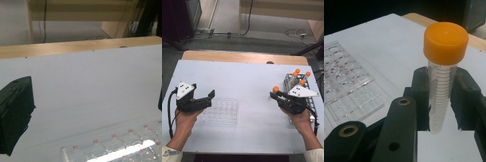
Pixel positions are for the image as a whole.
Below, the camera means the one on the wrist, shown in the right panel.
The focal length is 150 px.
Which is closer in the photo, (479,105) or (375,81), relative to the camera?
(479,105)

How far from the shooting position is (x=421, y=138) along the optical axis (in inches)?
9.11

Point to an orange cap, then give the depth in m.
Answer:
(446, 44), 0.062 m

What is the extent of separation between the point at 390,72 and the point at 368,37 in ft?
0.63

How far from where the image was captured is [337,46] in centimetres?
31.2

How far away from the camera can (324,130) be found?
265mm

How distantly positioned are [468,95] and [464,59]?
31.9cm

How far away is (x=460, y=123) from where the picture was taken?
0.261ft

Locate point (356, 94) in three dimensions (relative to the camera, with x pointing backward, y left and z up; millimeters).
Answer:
(-312, 95, -28)

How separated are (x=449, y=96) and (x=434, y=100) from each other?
1.1 centimetres

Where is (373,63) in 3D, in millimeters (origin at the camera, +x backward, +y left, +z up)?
(-386, 77, 45)

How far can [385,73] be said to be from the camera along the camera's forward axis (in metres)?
0.35

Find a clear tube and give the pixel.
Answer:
[440,98]

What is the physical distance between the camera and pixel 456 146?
21.4cm

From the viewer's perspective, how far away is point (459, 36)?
0.211 feet

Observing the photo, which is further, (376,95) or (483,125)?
(376,95)

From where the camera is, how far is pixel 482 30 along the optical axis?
6.098 feet

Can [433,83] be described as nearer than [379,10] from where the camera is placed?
Yes

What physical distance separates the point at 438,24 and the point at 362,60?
1.158 ft
